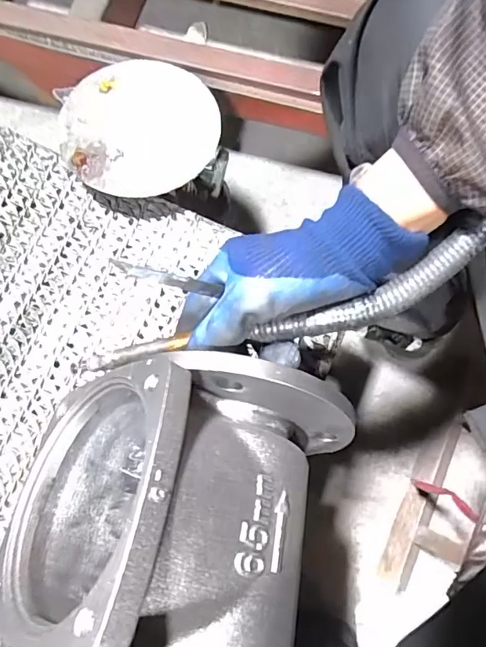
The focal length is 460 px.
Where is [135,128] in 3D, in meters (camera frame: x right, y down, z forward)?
(-0.113, -0.205, 0.487)

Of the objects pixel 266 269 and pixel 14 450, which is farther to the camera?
pixel 14 450

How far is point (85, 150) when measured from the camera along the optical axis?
1.575 feet

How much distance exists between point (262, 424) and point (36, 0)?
0.946m

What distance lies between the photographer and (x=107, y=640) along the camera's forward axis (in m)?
0.194

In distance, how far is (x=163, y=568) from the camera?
22.6 centimetres

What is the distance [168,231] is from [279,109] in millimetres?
263

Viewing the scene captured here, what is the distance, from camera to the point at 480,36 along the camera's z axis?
23.6 cm

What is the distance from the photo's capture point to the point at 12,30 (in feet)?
2.194

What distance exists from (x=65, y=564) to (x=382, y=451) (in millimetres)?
455

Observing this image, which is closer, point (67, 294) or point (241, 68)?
point (67, 294)

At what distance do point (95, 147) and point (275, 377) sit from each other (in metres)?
0.339

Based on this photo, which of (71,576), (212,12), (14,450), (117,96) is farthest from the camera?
(212,12)

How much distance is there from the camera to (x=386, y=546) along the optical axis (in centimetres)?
60.2

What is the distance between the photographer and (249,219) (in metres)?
0.741

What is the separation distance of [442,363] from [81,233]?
49.6cm

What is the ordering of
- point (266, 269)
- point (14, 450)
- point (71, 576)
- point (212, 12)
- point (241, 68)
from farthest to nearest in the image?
1. point (212, 12)
2. point (241, 68)
3. point (14, 450)
4. point (71, 576)
5. point (266, 269)

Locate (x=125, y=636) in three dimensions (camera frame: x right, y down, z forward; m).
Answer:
(-0.050, 0.134, 0.199)

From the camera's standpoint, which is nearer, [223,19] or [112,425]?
[112,425]

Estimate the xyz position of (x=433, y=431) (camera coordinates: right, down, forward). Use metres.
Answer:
(0.263, 0.149, 0.641)

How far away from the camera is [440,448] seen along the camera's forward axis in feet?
2.055

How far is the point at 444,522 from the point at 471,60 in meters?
0.559

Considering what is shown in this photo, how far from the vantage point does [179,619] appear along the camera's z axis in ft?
0.767
